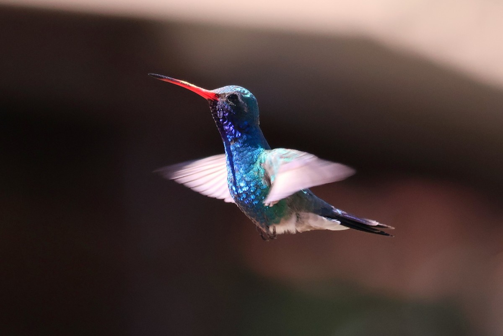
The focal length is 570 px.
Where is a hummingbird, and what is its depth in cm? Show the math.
Pixel: (263, 172)
Opposite edges: (150, 75), (390, 234)
Apparent span = √((390 − 150)² + (234 − 75)²) = 288 px
Physical span ≈ 8.6 cm
Depth = focal length × physical span / apparent span = 570 × 8.6 / 288 = 17.0 cm
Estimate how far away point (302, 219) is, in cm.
18.2
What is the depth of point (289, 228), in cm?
18.4
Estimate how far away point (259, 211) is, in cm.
17.3
